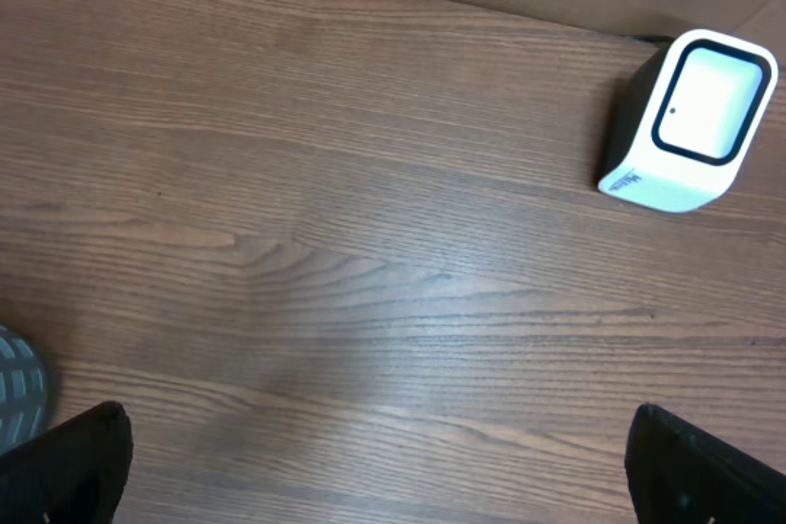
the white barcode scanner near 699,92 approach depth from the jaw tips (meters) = 0.312
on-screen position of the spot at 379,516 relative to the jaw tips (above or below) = below
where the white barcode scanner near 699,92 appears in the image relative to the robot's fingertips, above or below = above
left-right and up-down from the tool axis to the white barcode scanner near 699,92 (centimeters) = 25.2 to the right / 3.2 up
